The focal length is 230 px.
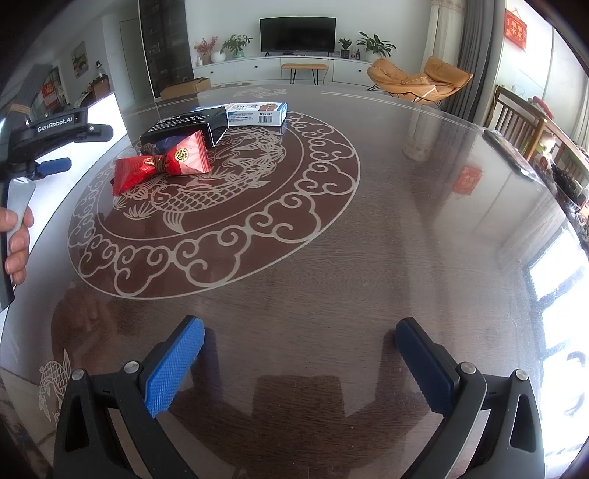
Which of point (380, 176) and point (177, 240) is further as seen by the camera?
point (380, 176)

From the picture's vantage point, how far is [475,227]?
161mm

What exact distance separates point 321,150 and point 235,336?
0.20m

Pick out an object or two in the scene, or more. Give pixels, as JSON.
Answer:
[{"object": "dark glass-topped table", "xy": [368, 258]}]

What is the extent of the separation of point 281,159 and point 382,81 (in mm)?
1817

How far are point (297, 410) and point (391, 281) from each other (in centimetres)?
9.2

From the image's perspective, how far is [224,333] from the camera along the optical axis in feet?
0.37

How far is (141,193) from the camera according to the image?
0.19 meters

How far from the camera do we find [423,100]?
1292 millimetres

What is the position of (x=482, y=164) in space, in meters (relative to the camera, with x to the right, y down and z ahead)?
(0.280, -0.135, 0.240)

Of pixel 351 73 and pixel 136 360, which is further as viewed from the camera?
pixel 351 73

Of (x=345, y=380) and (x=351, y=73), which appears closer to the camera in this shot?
(x=345, y=380)

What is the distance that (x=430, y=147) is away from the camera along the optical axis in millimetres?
248

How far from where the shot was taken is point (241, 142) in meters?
0.24

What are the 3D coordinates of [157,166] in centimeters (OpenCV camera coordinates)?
(-14.3, -8.8, 18.5)

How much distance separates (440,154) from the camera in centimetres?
23.8

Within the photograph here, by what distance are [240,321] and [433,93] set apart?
6.440 ft

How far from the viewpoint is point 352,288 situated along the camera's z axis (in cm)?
12.9
